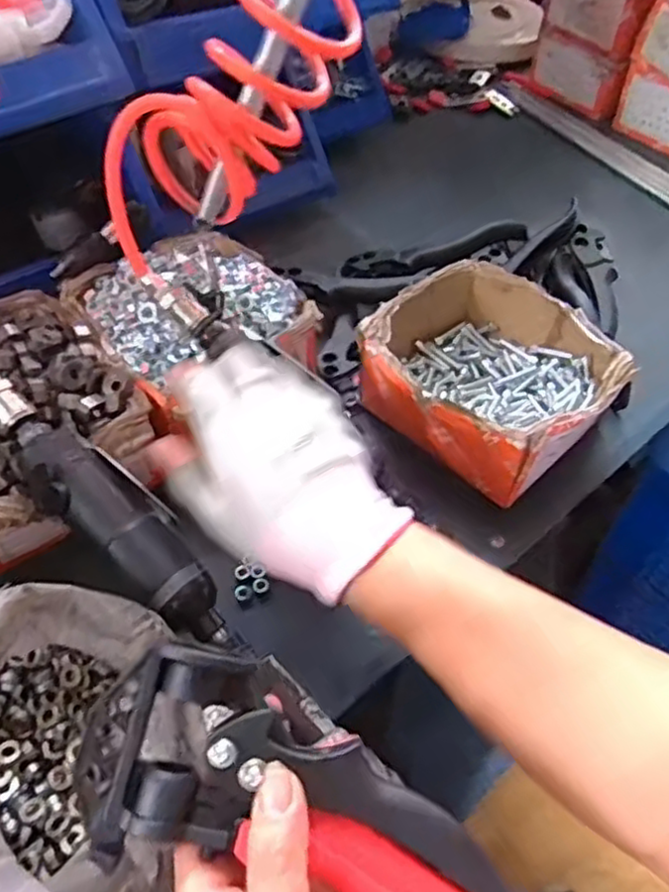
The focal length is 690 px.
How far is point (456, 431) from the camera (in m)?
0.486
